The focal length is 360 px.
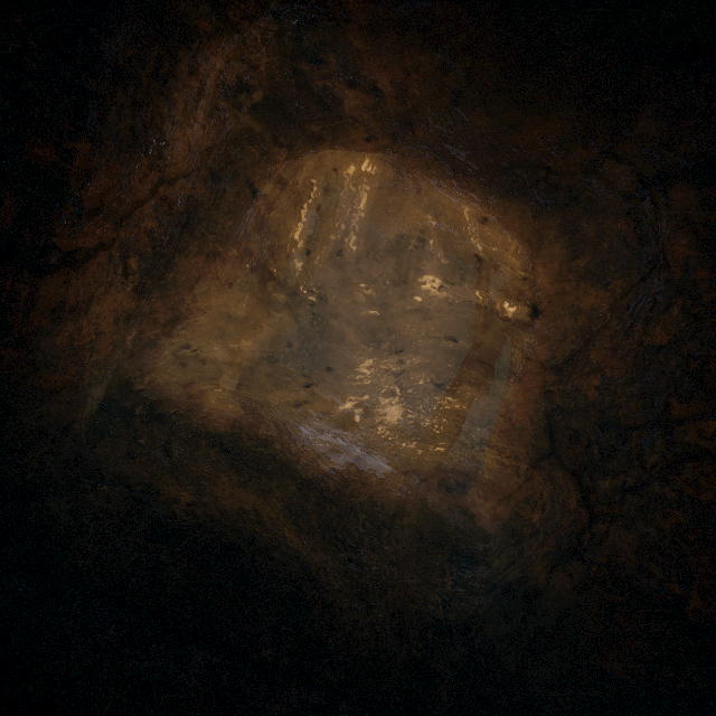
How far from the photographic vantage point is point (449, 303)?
1116 centimetres

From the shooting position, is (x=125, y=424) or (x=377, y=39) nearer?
(x=377, y=39)

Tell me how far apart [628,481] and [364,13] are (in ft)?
14.7

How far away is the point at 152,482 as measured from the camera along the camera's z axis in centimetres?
346

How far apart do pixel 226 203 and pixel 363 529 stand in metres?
4.58

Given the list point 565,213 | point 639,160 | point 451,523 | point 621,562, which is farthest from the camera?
point 451,523

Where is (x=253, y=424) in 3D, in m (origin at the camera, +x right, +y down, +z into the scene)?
(-1.56, 1.00, 5.36)

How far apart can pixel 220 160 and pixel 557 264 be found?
4.62 m

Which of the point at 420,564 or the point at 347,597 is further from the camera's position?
the point at 420,564

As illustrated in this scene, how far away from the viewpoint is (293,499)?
163 inches

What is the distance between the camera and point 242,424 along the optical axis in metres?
5.21

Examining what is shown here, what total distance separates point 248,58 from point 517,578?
5.88 meters

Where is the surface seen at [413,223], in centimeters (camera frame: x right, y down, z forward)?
(120, -292, 775)

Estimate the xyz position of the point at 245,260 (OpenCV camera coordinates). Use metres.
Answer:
(-1.93, -1.68, 6.14)

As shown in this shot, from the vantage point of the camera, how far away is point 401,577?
367 cm

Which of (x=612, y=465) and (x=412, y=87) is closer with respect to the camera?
(x=612, y=465)

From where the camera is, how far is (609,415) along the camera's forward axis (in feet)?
12.0

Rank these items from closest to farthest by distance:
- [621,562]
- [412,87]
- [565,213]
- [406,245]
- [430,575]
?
[621,562] < [412,87] < [430,575] < [565,213] < [406,245]

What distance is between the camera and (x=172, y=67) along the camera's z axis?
2.88 m

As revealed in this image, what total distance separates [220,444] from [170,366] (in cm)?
255

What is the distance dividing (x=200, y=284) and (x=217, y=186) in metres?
1.46

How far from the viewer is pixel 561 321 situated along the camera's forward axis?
5008 mm

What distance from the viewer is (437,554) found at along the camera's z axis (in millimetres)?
4422
